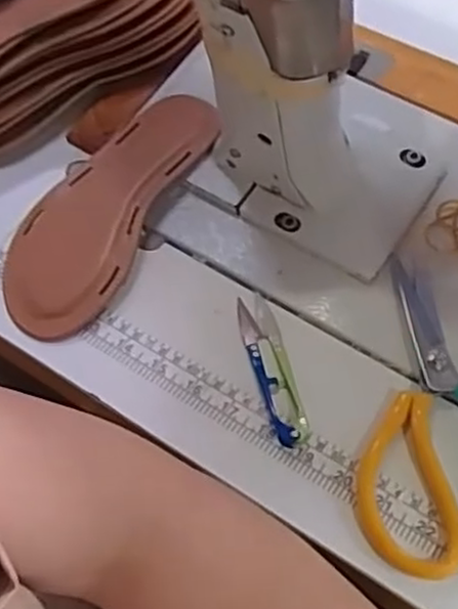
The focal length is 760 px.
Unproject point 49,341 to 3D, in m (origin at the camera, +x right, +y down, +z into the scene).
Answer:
(-0.107, 0.022, 0.461)

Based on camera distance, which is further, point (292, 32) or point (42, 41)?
point (42, 41)

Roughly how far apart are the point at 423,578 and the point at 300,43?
27.4 cm

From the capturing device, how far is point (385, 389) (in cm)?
43.6

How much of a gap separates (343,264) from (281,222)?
49mm

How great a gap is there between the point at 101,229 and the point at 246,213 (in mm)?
92

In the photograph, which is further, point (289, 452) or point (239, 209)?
point (239, 209)

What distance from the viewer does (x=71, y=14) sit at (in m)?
0.52

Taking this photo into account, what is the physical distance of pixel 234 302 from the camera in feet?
1.54

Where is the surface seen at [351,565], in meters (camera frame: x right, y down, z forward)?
(0.063, 0.135, 0.383)

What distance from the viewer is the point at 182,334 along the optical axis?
0.46 metres

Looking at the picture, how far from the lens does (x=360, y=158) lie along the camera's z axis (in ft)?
1.62

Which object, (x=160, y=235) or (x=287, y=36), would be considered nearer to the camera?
(x=287, y=36)

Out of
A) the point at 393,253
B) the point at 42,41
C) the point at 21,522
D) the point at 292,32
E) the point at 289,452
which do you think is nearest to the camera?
the point at 21,522

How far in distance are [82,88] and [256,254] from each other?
0.18 metres

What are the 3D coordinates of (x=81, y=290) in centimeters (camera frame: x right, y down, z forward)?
(-8.9, -0.8, 46.4)

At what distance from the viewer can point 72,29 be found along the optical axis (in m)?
0.52

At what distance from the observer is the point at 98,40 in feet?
1.74

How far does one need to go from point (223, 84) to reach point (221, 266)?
119mm

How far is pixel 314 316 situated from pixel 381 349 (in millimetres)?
46

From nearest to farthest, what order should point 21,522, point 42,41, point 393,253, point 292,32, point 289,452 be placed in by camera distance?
point 21,522 < point 292,32 < point 289,452 < point 393,253 < point 42,41

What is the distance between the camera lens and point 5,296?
18.69 inches

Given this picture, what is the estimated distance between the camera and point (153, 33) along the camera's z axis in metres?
0.54
